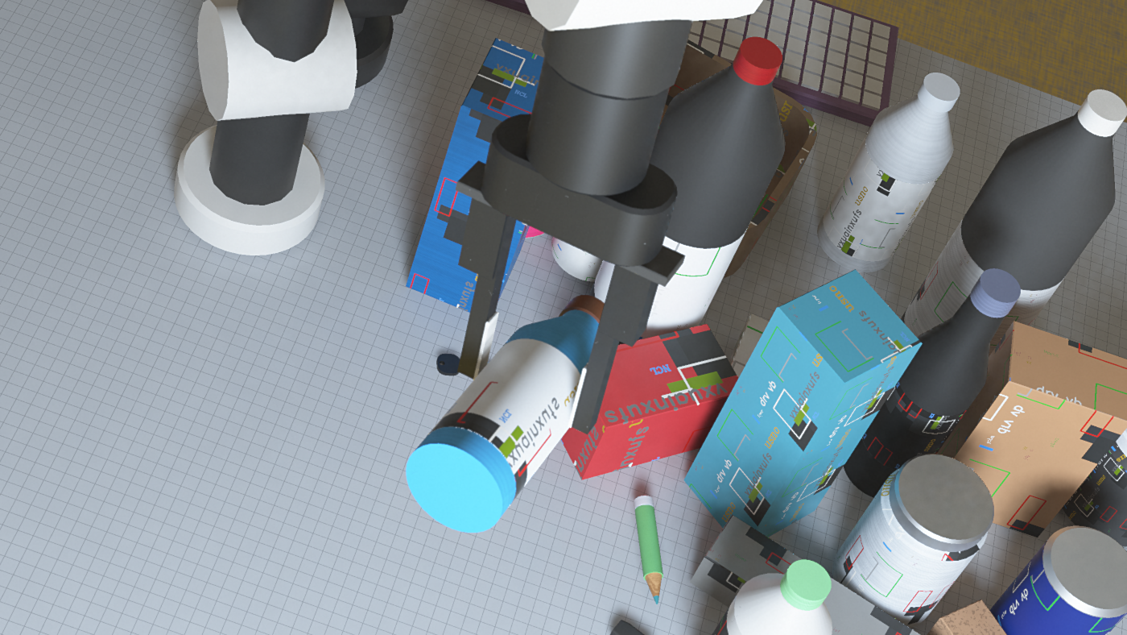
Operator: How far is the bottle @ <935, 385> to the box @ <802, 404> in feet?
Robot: 0.4 feet
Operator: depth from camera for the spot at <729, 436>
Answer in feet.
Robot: 4.8 feet
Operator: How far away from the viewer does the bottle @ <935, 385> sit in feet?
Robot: 4.8 feet
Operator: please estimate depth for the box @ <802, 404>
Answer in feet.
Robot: 4.6 feet
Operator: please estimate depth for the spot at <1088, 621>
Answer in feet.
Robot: 4.7 feet
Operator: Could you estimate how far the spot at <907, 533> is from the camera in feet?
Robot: 4.7 feet
